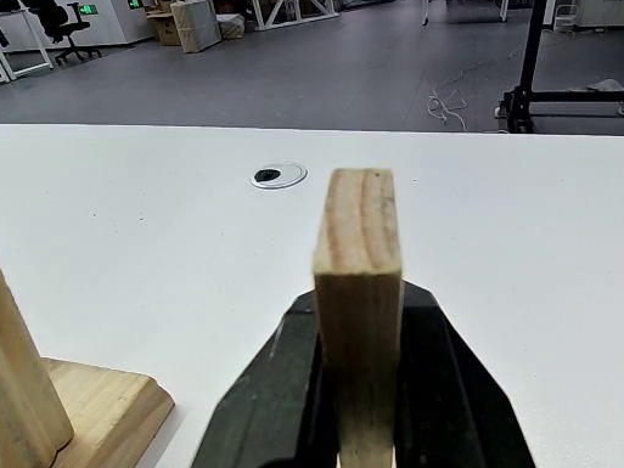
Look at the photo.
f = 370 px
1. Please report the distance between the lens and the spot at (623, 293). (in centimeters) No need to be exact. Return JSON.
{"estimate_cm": 19}
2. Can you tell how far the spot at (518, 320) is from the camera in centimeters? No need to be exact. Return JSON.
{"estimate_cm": 19}
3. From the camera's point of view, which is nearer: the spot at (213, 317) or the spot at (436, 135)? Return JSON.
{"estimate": "spot at (213, 317)"}
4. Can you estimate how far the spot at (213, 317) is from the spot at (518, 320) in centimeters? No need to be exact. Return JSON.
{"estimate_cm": 17}
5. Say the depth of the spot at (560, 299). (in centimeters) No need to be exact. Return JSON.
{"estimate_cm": 19}
